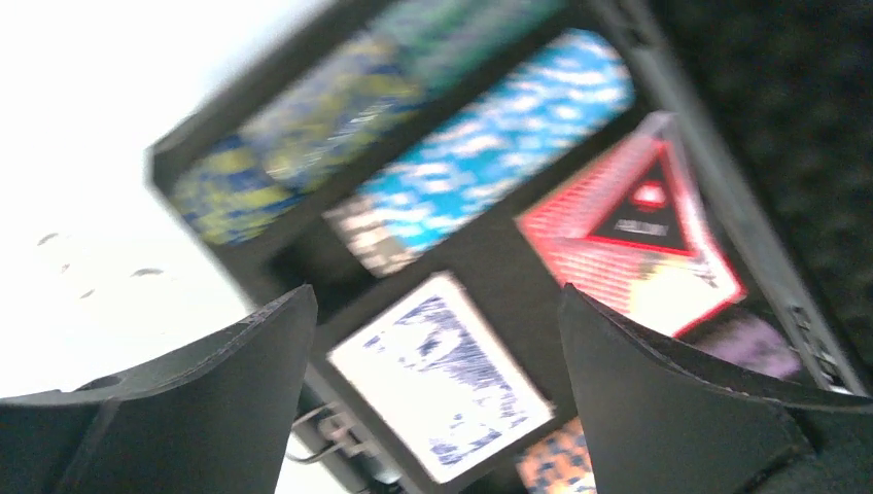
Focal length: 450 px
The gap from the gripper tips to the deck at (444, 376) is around 3 inches.
